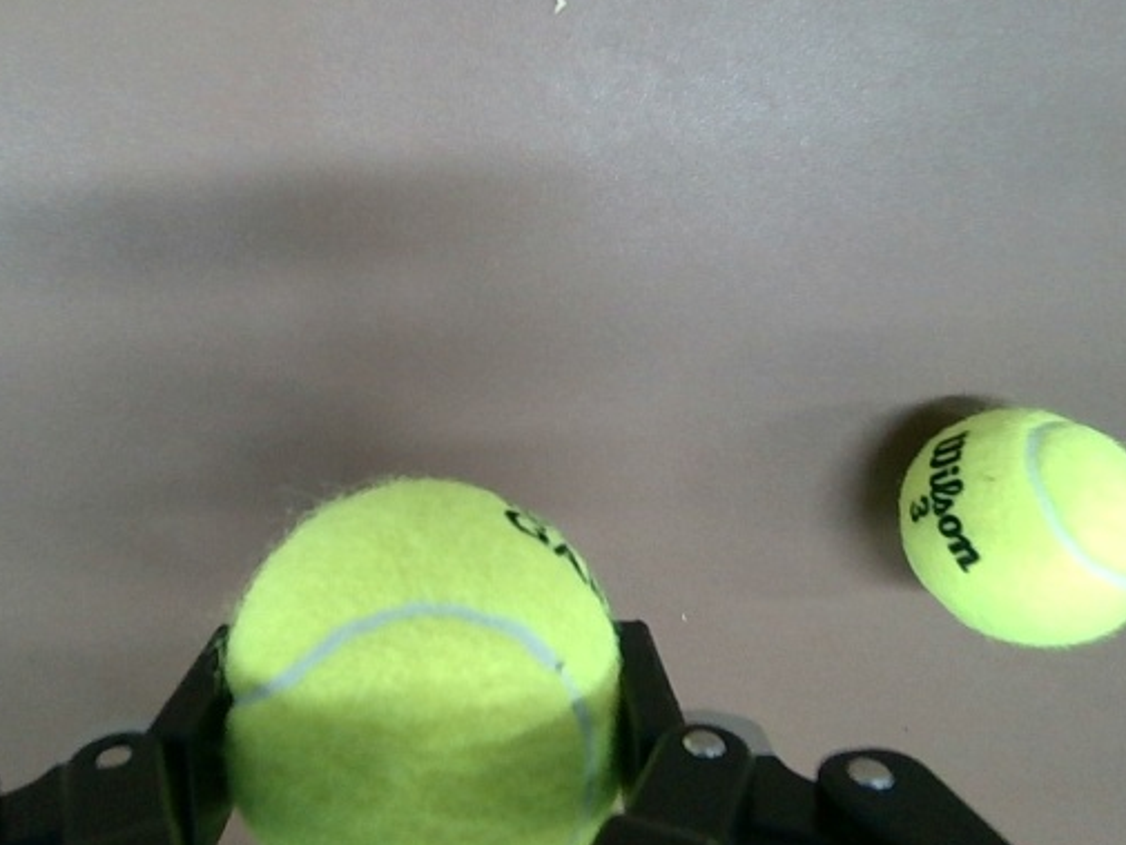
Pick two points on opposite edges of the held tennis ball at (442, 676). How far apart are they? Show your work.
Actual span ~ 5.8 cm
Endpoints: (226, 676), (618, 676)
Span in pixels = 618 - 226 = 392 px
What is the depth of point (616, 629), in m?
0.142
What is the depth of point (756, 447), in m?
0.284
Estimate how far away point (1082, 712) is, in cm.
30.1
